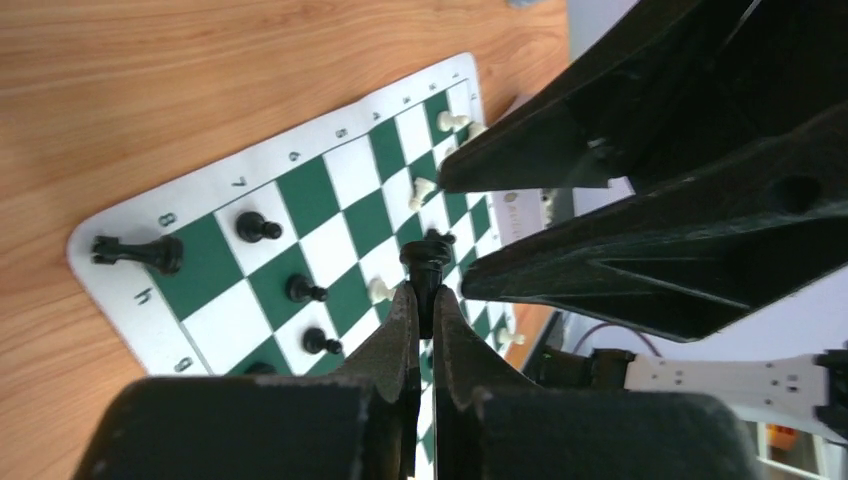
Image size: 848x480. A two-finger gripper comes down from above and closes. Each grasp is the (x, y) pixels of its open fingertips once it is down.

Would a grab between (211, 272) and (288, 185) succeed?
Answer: Yes

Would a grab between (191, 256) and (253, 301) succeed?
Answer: No

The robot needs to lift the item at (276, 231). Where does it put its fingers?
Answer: [[241, 280], [265, 175]]

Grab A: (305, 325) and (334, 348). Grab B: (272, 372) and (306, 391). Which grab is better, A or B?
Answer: A

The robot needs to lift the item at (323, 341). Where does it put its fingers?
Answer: [[303, 328], [330, 355]]

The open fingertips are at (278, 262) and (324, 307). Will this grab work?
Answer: Yes

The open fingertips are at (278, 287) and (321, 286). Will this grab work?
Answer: Yes

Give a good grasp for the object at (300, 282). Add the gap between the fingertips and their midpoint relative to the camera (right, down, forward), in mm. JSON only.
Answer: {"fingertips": [[293, 344], [309, 236]], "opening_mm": 60, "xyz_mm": [-72, 25, 240]}

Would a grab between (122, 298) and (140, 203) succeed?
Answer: Yes

